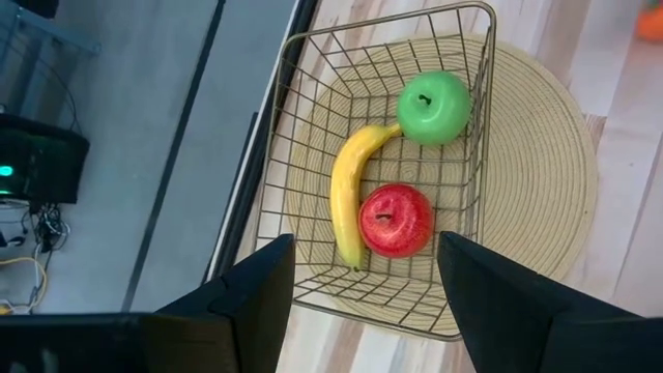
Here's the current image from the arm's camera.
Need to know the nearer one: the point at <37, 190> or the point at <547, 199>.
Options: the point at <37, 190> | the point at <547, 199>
the point at <547, 199>
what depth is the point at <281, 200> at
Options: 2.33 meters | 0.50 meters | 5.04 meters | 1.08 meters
0.50 meters
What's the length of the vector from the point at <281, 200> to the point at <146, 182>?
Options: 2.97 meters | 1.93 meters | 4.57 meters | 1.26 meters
1.93 meters
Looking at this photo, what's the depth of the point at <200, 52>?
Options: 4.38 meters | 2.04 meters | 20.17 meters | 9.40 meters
2.04 meters
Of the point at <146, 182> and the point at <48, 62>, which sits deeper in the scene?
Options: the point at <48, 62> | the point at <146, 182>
the point at <48, 62>
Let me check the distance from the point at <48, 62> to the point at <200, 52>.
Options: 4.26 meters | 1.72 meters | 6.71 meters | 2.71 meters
1.72 meters
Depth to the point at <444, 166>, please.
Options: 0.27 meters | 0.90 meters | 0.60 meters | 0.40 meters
0.40 meters
